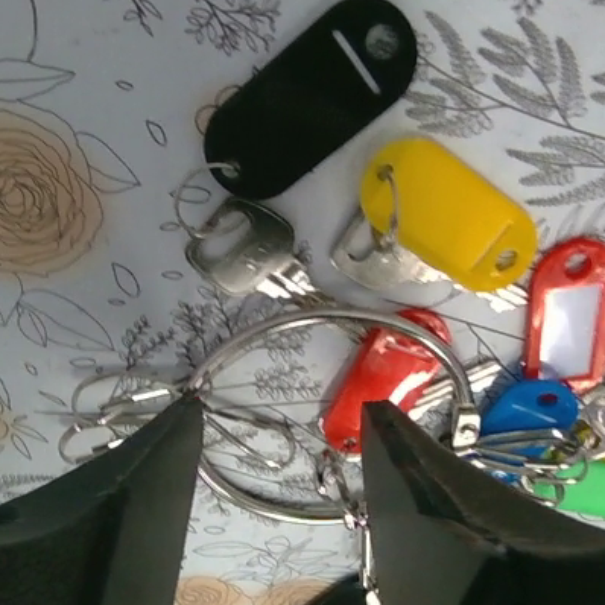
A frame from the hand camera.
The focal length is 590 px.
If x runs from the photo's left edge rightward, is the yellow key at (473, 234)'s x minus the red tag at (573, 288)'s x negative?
yes
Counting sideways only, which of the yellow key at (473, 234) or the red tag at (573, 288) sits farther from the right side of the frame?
the yellow key
